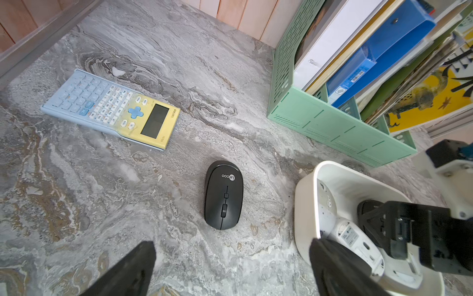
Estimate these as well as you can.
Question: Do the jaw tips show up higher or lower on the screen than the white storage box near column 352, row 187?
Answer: lower

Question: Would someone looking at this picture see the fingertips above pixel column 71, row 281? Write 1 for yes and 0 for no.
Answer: 1

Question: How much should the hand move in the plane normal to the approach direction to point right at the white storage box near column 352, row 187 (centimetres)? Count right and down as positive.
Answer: 23.7, 11.9

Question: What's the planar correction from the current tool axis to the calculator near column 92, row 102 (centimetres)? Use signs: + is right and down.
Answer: -20.1, -4.0

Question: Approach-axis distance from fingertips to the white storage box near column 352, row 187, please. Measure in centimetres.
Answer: 19.9

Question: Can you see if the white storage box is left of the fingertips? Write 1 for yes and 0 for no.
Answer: 0

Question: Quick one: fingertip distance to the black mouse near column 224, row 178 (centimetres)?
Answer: 14.8

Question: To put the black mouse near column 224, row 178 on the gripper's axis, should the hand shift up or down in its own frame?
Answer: down

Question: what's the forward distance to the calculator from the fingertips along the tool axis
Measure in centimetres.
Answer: 18.1

